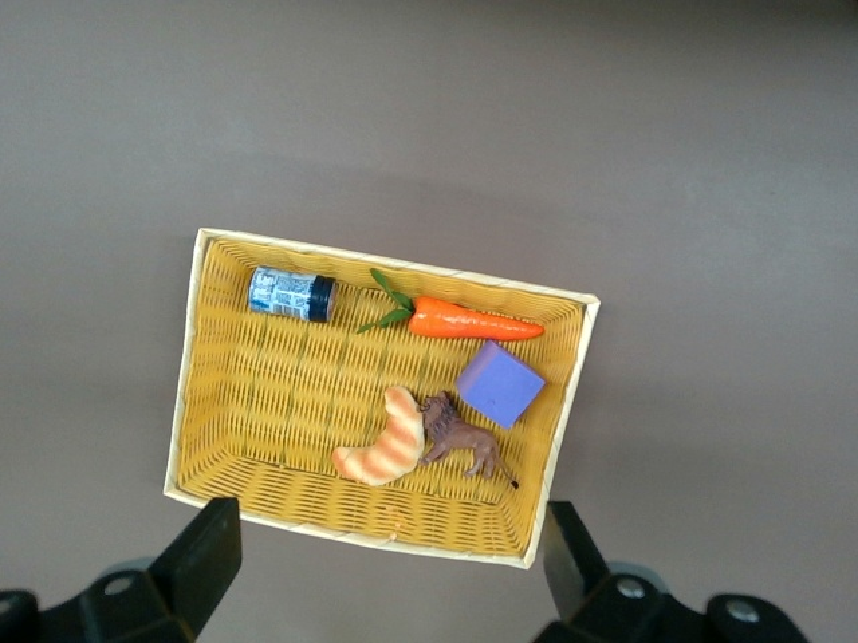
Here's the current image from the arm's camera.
<question>So how far is the croissant-shaped toy at 377,465 from the yellow basket at 278,391? (in inches) Tell me briefly.</question>
<answer>My estimate is 5.4 inches.</answer>
<question>What does the yellow basket measure across? (in inches) Tell me briefly.</question>
<answer>Approximately 15.1 inches.</answer>
